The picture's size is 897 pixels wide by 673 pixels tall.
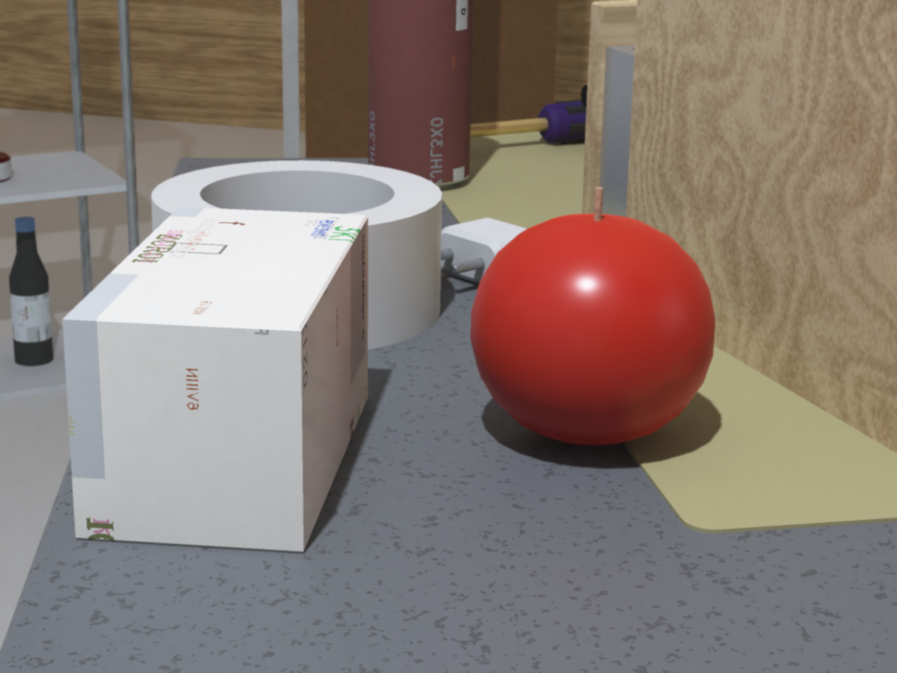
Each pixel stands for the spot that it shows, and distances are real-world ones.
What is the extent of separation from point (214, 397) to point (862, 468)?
20.7 cm

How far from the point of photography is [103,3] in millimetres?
4438

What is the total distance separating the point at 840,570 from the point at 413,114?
437 mm

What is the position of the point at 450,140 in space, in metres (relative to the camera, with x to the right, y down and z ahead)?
(0.001, -0.099, 0.843)

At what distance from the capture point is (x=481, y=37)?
9.473 feet

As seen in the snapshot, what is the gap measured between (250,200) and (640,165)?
0.160m

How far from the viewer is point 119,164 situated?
399.4cm

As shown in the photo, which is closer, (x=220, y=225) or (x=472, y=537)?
(x=472, y=537)

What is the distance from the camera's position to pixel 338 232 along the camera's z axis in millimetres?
526

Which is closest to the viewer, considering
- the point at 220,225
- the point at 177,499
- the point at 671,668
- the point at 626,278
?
the point at 671,668

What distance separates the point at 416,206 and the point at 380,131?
220 mm

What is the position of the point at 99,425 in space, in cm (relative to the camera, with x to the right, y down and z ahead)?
(-9.5, 2.4, 45.1)

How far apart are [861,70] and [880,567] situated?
16.4 cm

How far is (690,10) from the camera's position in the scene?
0.617m

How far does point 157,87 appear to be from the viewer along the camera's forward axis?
4.470 m

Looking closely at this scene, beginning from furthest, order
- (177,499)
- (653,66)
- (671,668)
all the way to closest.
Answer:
(653,66), (177,499), (671,668)

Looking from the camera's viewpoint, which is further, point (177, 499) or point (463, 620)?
point (177, 499)

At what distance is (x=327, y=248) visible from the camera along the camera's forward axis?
0.509 meters

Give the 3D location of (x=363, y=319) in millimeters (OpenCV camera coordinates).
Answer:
(-28, -6, 550)

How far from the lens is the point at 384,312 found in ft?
2.031

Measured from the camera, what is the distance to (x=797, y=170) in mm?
564

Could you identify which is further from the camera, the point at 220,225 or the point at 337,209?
the point at 337,209

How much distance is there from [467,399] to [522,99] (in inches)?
94.49
